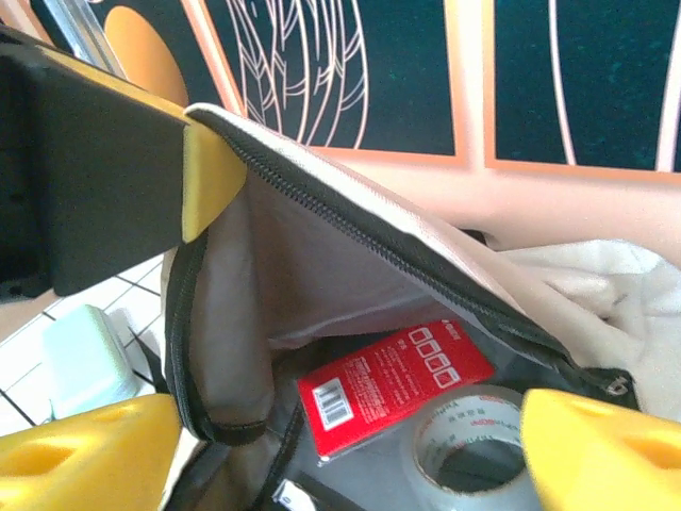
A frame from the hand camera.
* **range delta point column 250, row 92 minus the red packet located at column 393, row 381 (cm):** 19.7
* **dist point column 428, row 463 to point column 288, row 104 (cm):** 44.4
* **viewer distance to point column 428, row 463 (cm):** 29.9
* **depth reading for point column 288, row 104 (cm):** 54.4
